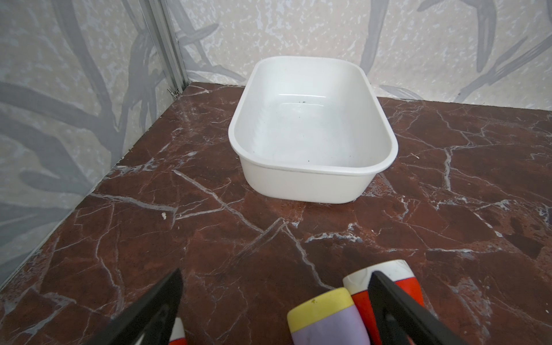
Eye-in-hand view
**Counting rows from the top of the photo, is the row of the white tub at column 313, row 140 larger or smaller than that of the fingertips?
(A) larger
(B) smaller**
B

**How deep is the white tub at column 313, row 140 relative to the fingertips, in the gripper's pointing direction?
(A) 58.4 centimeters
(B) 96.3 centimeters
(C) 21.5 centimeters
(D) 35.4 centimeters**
C

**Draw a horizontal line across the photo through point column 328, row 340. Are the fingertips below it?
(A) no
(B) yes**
A

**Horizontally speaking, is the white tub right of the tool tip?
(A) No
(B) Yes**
B

